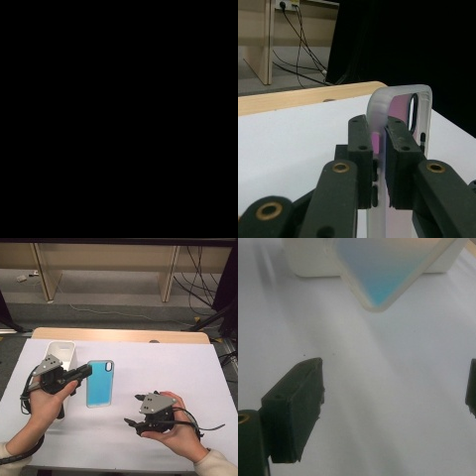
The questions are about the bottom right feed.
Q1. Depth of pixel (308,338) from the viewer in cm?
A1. I'd estimate 23.5 centimetres.

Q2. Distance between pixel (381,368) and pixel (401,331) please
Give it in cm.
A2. Just about 6.4 centimetres.

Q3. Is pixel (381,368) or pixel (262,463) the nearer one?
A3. Pixel (262,463).

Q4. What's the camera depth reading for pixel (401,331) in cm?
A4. 26.4 centimetres from the camera.

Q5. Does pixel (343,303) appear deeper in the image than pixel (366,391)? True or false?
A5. True

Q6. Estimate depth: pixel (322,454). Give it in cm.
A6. I'd say 17.3 centimetres.

